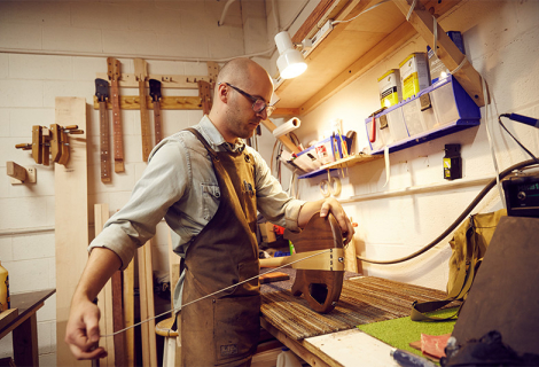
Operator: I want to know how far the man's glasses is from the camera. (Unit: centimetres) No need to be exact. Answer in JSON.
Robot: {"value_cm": 104}
